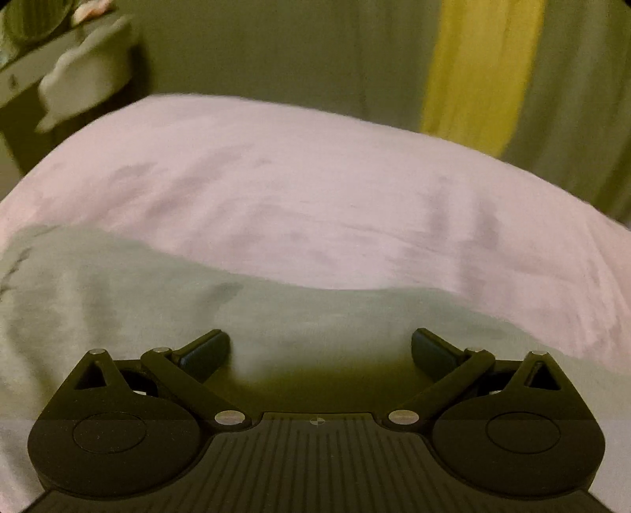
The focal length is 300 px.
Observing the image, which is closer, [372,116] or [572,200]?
[572,200]

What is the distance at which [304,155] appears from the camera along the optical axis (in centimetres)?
27.5

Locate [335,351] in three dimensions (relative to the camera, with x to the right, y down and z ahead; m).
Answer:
(0.007, 0.046, 0.145)

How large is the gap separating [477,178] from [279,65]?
938mm

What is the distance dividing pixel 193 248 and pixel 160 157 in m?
0.150

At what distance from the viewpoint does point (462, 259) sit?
0.668 ft

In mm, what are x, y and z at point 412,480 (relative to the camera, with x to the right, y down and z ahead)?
(17, 40, 41)

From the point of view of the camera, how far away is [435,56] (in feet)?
2.357

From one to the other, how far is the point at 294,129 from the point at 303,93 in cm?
80.7

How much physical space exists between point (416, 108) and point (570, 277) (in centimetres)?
86.3

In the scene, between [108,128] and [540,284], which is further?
[108,128]

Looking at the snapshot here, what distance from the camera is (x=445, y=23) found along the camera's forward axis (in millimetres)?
618

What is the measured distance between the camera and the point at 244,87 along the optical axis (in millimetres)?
1007

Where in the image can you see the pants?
(118, 292)

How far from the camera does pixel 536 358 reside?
7.6 centimetres

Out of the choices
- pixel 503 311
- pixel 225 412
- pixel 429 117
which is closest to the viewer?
pixel 225 412

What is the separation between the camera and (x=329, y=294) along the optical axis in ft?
0.546

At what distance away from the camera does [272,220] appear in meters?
0.215
